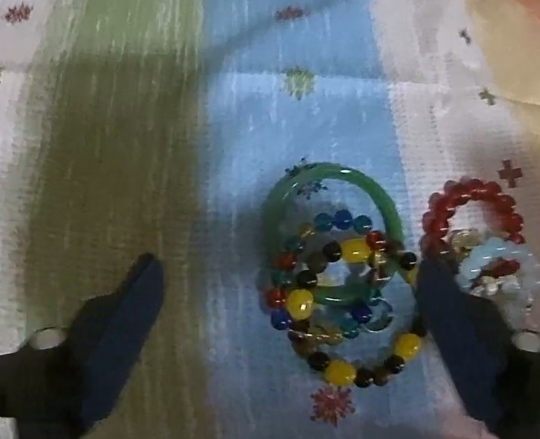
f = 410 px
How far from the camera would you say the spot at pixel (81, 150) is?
Maybe 7.6 inches.

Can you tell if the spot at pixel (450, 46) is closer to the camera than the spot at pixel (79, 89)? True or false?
False

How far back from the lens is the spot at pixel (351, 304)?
Roughly 7.7 inches.

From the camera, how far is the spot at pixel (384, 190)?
Roughly 8.6 inches.

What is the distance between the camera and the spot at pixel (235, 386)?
About 6.9 inches.

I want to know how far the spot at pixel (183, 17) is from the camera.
It's 9.0 inches away.

